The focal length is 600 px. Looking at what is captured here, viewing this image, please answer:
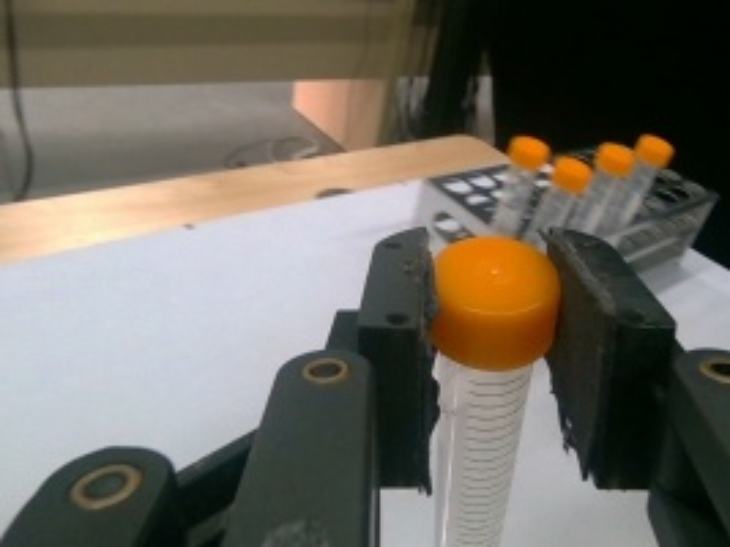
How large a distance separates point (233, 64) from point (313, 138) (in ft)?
2.088

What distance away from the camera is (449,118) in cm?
159.6

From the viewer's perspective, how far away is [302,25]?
5.284 ft

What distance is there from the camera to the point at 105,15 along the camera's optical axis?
138.6cm

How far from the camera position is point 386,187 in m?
0.534

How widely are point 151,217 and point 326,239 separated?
5.42 inches

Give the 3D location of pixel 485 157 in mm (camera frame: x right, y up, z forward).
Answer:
(139, 134, 674)

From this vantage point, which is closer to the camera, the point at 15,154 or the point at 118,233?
the point at 118,233

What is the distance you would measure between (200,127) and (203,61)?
0.607 metres

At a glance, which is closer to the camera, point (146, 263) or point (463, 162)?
point (146, 263)

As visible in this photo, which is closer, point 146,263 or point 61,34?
point 146,263

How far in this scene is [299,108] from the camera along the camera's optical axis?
237.3 cm

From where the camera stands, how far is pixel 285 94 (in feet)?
8.164

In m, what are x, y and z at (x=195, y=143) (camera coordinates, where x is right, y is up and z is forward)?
(-0.554, 0.430, 2.026)

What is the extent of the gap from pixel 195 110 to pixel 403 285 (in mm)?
2323

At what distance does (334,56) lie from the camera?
1705mm

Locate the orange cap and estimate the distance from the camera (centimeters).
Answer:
[496,302], 9.2 centimeters

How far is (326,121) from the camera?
85.73 inches
